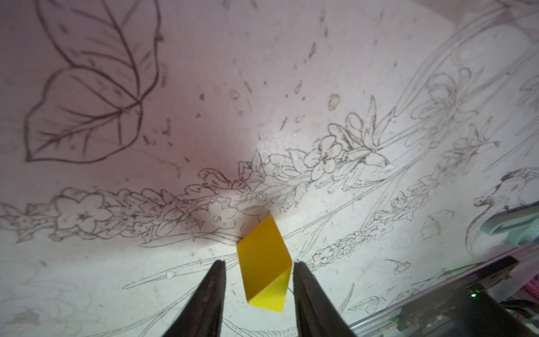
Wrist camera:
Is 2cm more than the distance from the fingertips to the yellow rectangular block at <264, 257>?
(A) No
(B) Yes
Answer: B
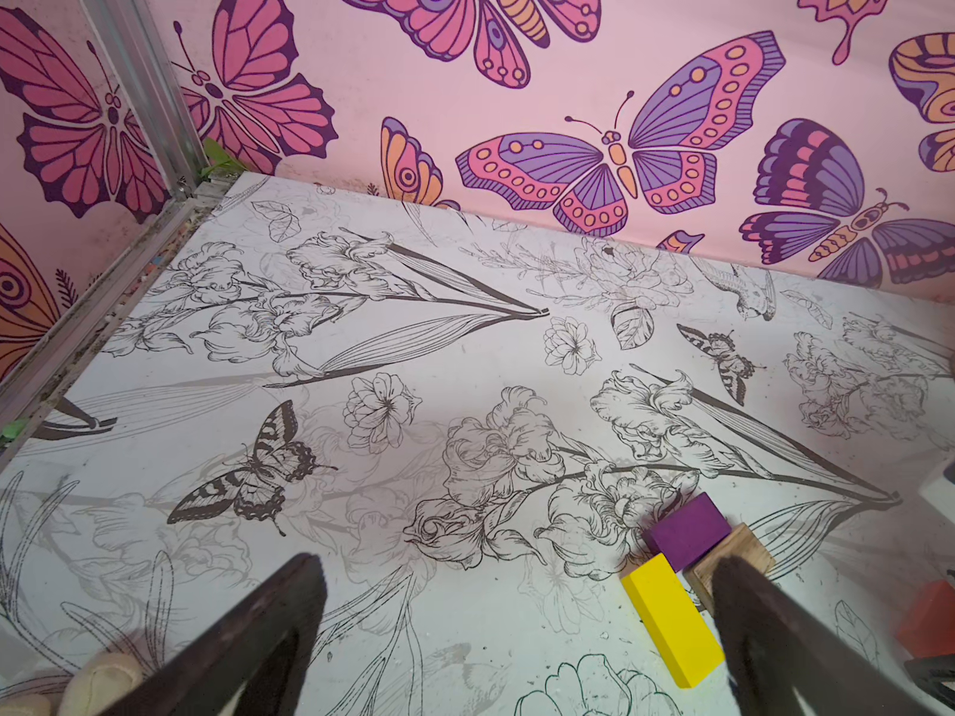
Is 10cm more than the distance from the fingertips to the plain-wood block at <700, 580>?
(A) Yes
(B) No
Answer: B
